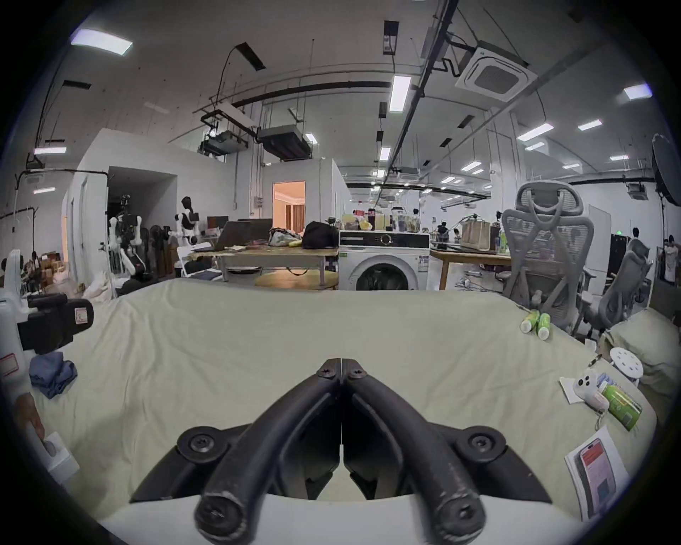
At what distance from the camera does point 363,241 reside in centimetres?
122.7

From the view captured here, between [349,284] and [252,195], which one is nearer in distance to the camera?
[349,284]

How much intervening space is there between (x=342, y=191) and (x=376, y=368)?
719.6 cm

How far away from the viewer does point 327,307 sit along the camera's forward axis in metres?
0.742

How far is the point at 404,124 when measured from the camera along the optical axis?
4.085m

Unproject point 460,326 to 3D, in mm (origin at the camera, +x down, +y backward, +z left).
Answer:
(169, -550, -377)

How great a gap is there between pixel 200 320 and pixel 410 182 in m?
8.214

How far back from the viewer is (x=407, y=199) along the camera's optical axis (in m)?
7.128

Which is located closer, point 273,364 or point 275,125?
point 273,364

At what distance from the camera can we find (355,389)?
0.078 metres

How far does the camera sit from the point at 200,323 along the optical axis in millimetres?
531

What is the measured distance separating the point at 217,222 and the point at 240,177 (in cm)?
170.5

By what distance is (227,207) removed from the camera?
16.911 ft

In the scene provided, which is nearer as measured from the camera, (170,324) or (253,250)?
(170,324)

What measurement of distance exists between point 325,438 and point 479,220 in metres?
1.477

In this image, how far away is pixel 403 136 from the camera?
15.405 ft

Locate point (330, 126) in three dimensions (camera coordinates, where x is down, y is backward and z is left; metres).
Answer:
(-5.090, -5.809, 0.358)

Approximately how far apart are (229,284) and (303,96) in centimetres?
620.8

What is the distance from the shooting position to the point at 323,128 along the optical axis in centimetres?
586.4

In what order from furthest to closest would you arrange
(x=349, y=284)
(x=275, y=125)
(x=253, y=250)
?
(x=275, y=125) > (x=349, y=284) > (x=253, y=250)

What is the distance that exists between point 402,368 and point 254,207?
630.1 centimetres

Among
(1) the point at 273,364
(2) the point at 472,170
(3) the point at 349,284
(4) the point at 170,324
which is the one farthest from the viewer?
(2) the point at 472,170

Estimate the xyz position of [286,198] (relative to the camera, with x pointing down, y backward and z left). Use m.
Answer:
(-2.329, -5.875, 1.693)
